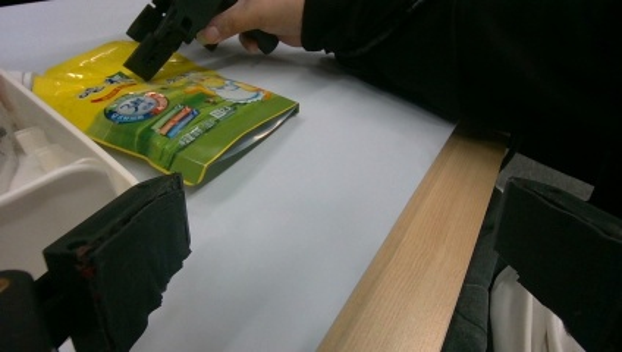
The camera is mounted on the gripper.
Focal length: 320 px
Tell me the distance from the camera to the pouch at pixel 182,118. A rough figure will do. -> It's roughly 229 mm from the lens.
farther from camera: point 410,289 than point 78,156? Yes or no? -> yes
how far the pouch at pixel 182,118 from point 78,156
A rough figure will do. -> Approximately 73 mm.
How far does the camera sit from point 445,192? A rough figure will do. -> Depth: 281 mm.
